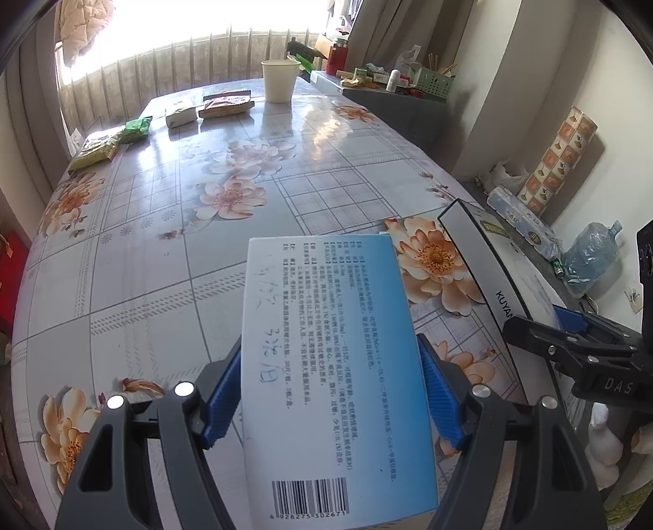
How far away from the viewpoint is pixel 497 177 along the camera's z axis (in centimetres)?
122.1

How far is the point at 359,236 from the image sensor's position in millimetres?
131

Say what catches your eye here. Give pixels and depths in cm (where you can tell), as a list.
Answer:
- blue-and-white printed carton (329,328): 10.2 cm
- flat box (226,106): 35.0 cm
- paper cup (280,81): 38.1 cm
- cable box (476,253)
- flowered table (161,265): 18.0 cm

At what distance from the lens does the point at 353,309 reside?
0.108 metres

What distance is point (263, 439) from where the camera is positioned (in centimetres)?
7.3

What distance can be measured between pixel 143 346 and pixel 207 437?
12.0 centimetres

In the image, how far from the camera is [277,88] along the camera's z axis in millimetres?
394

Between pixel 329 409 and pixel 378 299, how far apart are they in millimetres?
52

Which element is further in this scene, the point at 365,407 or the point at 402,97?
the point at 402,97

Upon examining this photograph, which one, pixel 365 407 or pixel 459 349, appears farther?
pixel 459 349

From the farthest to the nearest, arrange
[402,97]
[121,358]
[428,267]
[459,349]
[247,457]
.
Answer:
1. [402,97]
2. [428,267]
3. [459,349]
4. [121,358]
5. [247,457]

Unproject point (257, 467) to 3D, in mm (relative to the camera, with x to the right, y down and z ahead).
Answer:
(-24, 68, 65)

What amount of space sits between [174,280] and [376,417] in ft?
0.556

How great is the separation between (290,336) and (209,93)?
0.808 meters

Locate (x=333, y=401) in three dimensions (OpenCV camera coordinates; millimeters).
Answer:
(3, 49, 84)

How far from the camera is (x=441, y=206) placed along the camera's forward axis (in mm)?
269

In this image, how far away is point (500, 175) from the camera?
119.8cm

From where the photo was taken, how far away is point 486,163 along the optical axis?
123.4 cm
